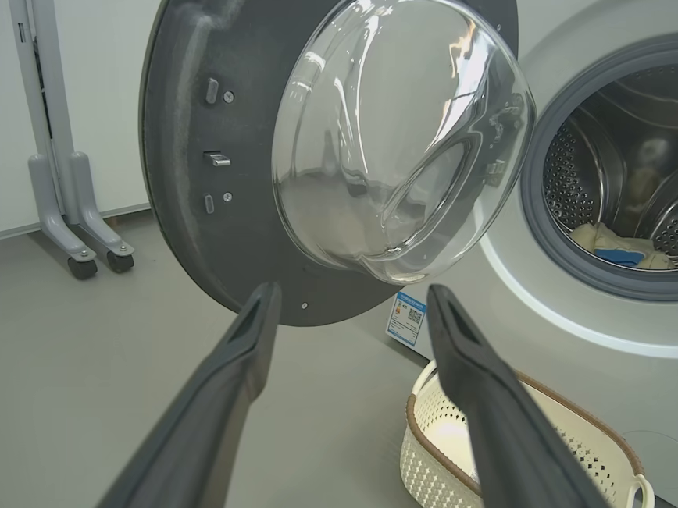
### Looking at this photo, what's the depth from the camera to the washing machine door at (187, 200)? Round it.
0.27 meters

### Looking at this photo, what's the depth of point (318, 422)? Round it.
0.63 meters

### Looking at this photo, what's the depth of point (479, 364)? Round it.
0.08 meters

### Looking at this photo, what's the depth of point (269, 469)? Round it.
0.55 meters

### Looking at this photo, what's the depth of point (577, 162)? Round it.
0.79 meters

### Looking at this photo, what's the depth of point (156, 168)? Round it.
0.26 meters

